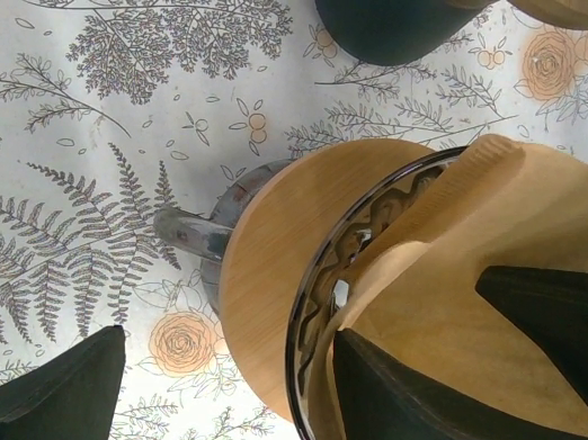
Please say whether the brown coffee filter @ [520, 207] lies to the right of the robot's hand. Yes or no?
Yes

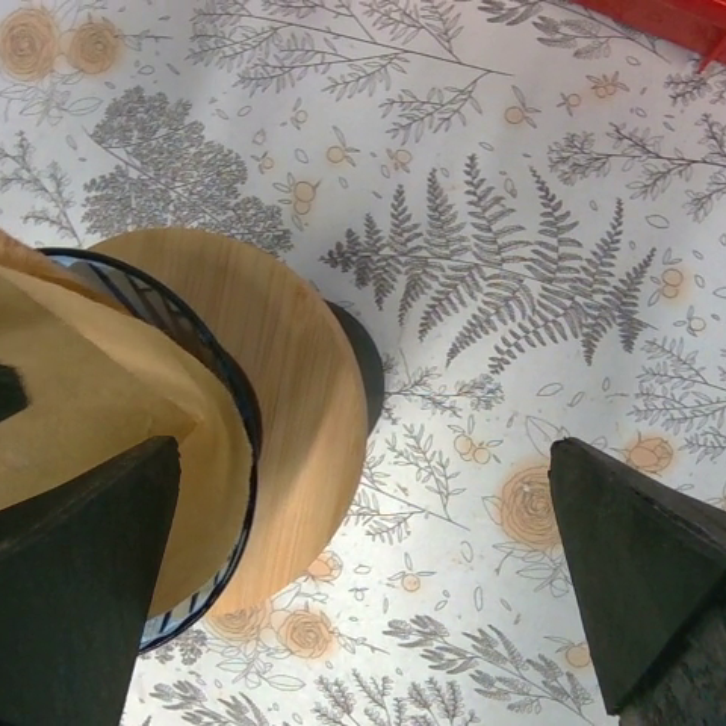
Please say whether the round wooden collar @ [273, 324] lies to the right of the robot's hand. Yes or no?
No

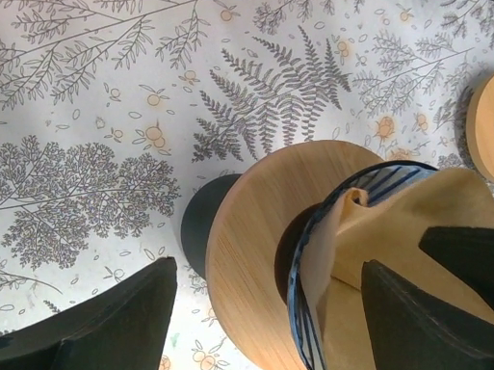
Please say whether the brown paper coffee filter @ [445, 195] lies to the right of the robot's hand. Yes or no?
Yes

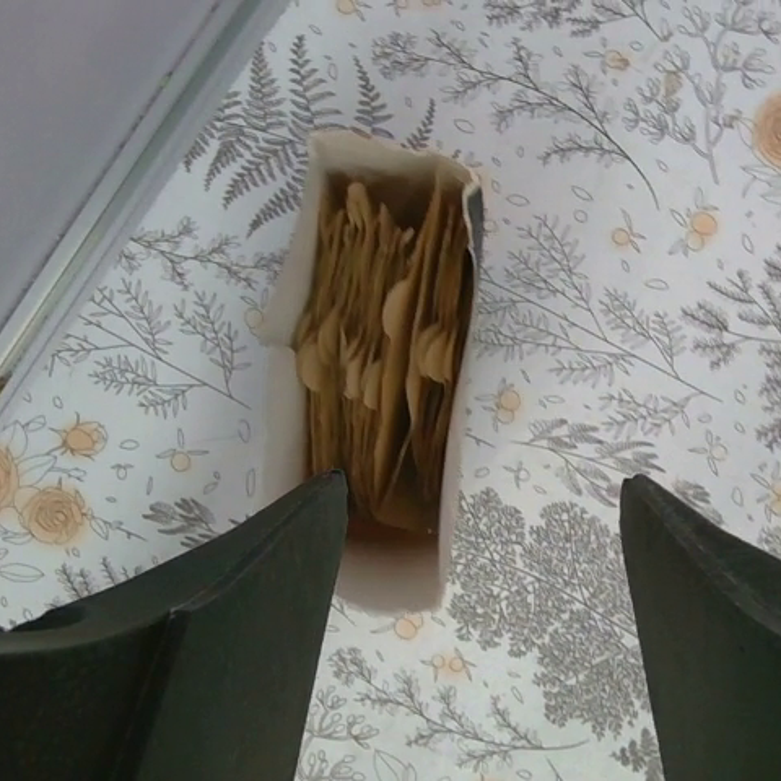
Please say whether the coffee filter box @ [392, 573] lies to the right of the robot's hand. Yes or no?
No

